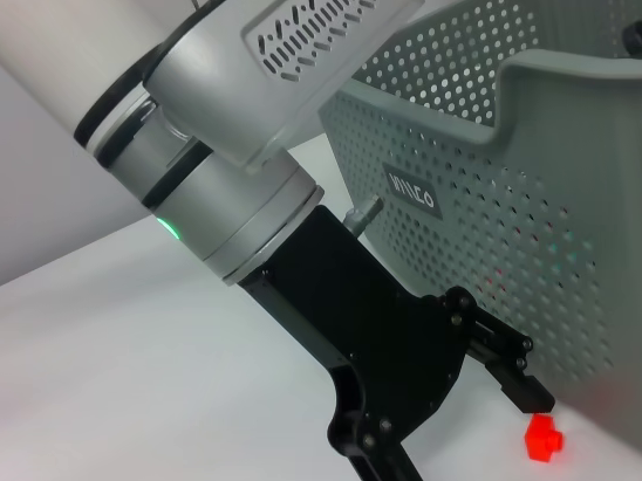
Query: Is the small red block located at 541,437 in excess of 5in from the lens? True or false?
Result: True.
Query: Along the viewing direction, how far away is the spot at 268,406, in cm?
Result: It's about 42.4cm away.
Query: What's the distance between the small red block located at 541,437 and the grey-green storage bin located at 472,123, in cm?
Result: approx 14.9cm
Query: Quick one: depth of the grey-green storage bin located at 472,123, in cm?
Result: 28.4cm or so.
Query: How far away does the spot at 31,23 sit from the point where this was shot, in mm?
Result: Around 230mm.
